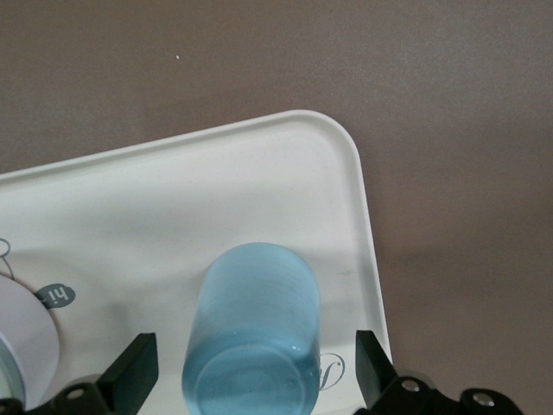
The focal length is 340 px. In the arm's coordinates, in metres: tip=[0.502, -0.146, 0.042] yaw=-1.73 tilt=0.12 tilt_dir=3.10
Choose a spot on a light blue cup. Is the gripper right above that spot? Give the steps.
Light blue cup: at (253, 332)
Going straight down, the gripper lands at: (258, 337)
Gap right in the image ≈ 0.000 m
Gap up in the image ≈ 0.023 m
Image right, in the arm's axes = (cos(yaw), sin(yaw)) = (cos(-1.73), sin(-1.73)) = (-0.159, -0.987)
Image up, in the arm's axes = (-sin(yaw), cos(yaw)) = (0.987, -0.159)
Move = gap right × image right + gap up × image up = 0.000 × (-0.159, -0.987) + 0.023 × (0.987, -0.159) = (0.023, -0.004) m
Goal = tip + move = (0.502, -0.146) + (0.023, -0.004) = (0.525, -0.150) m
Distance to move = √(0.023² + (-0.004)²) = 0.023 m
Lined up (within 0.02 m)? 0.023 ≥ 0.02, so no
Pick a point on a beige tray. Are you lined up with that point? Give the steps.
Beige tray: at (258, 181)
Going straight down, the gripper lands at: (258, 337)
Gap right in the image ≈ 0.000 m
Gap up in the image ≈ 0.071 m
Image right, in the arm's axes = (cos(yaw), sin(yaw)) = (cos(-1.73), sin(-1.73)) = (-0.159, -0.987)
Image up, in the arm's axes = (-sin(yaw), cos(yaw)) = (0.987, -0.159)
Move = gap right × image right + gap up × image up = 0.000 × (-0.159, -0.987) + 0.071 × (0.987, -0.159) = (0.070, -0.011) m
Goal = tip + move = (0.502, -0.146) + (0.070, -0.011) = (0.572, -0.157) m
Distance to move = √(0.070² + (-0.011)²) = 0.071 m
Lined up (within 0.02 m)? 0.071 ≥ 0.02, so no
